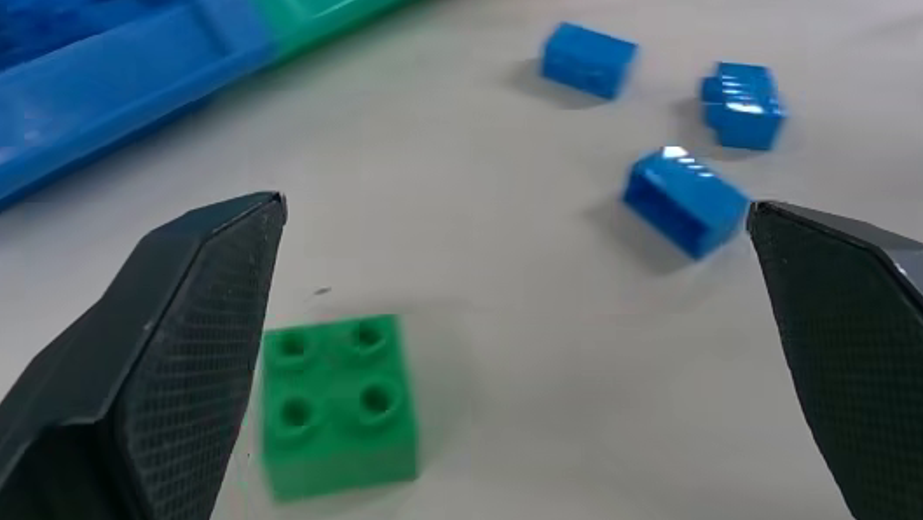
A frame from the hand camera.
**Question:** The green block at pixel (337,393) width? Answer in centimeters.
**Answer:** My estimate is 2.9 centimeters.

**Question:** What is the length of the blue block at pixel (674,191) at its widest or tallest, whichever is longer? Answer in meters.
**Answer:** Maybe 0.034 meters.

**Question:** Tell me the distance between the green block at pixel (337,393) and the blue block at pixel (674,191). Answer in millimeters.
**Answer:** Around 114 millimeters.

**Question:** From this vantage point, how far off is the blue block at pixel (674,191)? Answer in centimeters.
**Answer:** Somewhere near 20.3 centimeters.

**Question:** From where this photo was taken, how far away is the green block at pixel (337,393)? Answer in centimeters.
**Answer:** Estimated at 14.2 centimeters.

